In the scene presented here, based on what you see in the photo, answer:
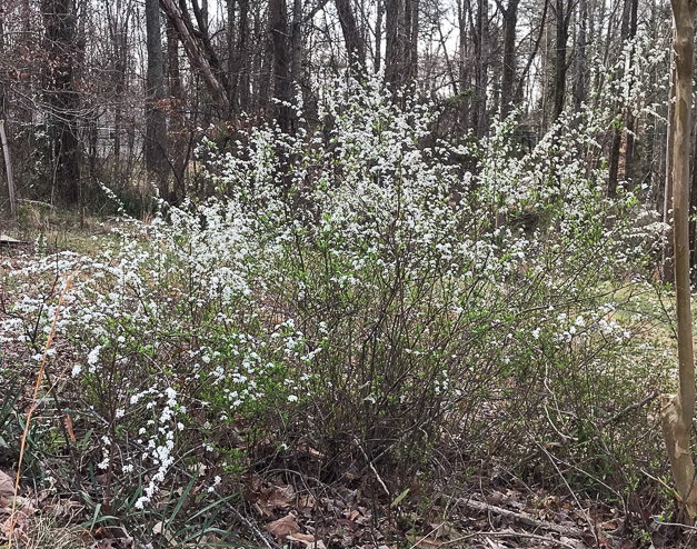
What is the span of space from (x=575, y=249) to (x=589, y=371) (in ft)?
2.70

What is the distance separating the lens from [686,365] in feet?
8.11

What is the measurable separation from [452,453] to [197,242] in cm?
211

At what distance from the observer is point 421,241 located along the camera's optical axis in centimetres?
329

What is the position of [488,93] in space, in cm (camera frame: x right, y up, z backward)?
(374, 482, -1583)

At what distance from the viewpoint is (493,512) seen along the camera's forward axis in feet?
10.6

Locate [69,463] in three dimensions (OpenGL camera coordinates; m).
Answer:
(-1.36, -0.93, -2.90)

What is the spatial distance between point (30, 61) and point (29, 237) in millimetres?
2699

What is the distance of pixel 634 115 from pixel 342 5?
963 centimetres

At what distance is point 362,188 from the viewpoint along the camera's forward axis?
350 centimetres

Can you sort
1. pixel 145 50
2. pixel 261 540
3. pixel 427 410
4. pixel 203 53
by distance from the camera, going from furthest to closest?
pixel 145 50
pixel 203 53
pixel 427 410
pixel 261 540

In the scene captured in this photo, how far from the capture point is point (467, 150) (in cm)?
386

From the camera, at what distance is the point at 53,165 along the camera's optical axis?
1256 cm

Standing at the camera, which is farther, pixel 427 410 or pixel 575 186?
pixel 575 186

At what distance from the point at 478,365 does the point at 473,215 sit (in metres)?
1.00

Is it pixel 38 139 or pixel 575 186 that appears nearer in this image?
pixel 575 186

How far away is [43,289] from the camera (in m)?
3.53

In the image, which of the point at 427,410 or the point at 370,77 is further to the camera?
the point at 370,77

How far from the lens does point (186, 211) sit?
4431mm

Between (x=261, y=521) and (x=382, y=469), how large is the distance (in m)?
0.76

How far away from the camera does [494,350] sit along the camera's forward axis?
3.49m

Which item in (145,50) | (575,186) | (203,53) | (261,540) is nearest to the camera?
(261,540)

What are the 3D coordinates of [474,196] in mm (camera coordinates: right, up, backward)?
(853, 532, -4026)
